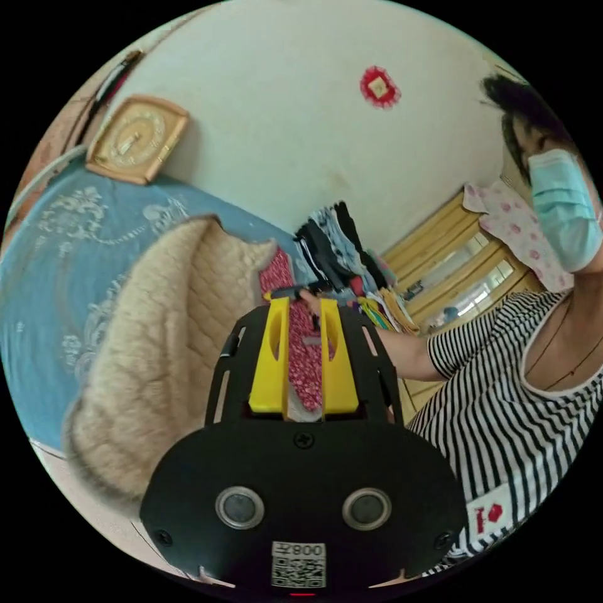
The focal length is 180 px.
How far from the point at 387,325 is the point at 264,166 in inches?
47.78

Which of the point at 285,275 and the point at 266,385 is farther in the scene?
the point at 285,275

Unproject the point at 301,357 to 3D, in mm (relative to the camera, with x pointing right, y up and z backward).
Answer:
(-14, -163, -558)

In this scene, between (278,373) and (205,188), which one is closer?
(278,373)

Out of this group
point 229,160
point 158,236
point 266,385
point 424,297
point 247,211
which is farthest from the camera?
point 424,297

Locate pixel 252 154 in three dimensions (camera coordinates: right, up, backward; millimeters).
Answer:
(-283, 812, -700)

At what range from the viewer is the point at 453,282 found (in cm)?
152.5

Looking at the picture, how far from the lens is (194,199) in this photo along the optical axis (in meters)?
0.67

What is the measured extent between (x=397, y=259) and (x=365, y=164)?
4.111ft

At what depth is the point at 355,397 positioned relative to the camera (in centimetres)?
6.5

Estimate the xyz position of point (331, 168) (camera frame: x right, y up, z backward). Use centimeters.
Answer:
(17.1, 89.5, -92.0)

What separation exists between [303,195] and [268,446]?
4.165 ft

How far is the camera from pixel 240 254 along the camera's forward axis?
681mm

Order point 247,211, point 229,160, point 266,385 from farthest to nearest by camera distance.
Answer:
1. point 247,211
2. point 229,160
3. point 266,385

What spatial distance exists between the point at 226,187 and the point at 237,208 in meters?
0.14

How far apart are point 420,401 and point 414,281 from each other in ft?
4.53

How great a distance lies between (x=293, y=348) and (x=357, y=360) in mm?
498

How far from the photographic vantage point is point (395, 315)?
41.55 inches

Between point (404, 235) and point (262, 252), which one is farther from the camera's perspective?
point (404, 235)

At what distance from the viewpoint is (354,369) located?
0.250 feet

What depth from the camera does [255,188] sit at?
88.6cm

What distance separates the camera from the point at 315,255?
1.09 metres

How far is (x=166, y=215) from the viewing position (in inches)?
19.83
